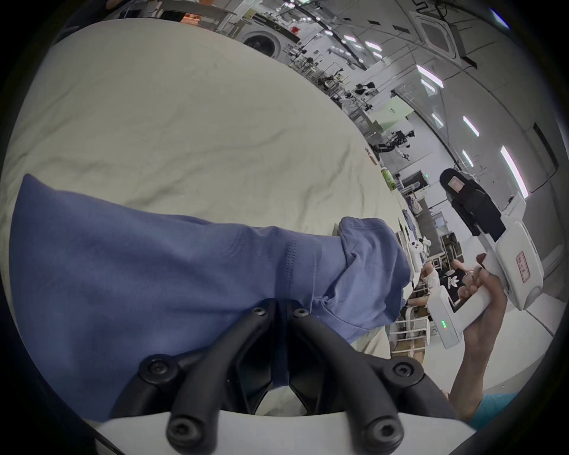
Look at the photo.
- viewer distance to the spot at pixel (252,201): 14.6 centimeters
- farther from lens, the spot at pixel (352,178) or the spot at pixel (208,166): the spot at pixel (352,178)
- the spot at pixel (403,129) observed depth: 357.4 centimeters
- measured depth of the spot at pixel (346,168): 35.3 centimeters
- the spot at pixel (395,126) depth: 376.5 centimeters
